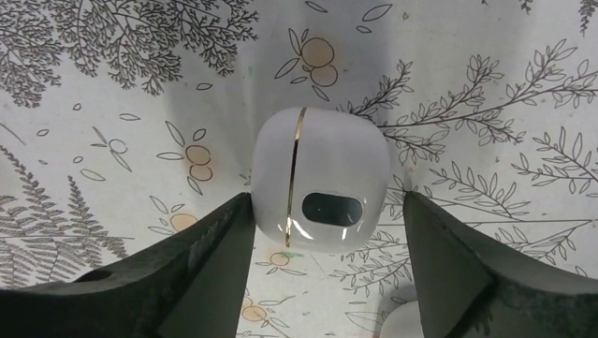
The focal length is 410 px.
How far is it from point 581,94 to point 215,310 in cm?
12.4

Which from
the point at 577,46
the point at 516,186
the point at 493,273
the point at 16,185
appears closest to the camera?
the point at 493,273

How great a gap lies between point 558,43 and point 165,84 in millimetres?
126

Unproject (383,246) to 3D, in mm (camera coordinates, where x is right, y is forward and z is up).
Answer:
(35, 166, -32)

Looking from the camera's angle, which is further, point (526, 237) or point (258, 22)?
point (526, 237)

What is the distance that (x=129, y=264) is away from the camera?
0.089 metres

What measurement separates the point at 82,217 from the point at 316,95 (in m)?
0.121

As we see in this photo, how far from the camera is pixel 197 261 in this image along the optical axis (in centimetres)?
9.1

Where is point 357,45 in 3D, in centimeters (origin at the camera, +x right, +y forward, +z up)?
(1.8, 12.2, 3.8)

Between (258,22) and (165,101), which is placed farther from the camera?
(165,101)

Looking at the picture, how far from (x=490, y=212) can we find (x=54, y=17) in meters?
0.165

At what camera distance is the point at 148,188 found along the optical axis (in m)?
0.169

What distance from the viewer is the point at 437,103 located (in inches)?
5.05

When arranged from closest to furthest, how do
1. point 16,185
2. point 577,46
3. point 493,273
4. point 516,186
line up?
point 493,273
point 577,46
point 516,186
point 16,185

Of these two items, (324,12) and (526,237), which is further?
(526,237)

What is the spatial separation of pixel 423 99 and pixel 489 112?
22 mm

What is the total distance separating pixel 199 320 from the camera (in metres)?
0.092

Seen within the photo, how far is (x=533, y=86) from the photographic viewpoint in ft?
0.393

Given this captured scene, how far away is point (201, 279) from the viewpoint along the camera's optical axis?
0.092m

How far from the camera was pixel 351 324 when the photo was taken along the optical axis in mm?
197

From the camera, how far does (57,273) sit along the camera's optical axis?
209 mm

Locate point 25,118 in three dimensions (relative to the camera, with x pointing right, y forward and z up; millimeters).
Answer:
(-102, 159, 19)

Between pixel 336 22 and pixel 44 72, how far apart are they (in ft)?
0.341
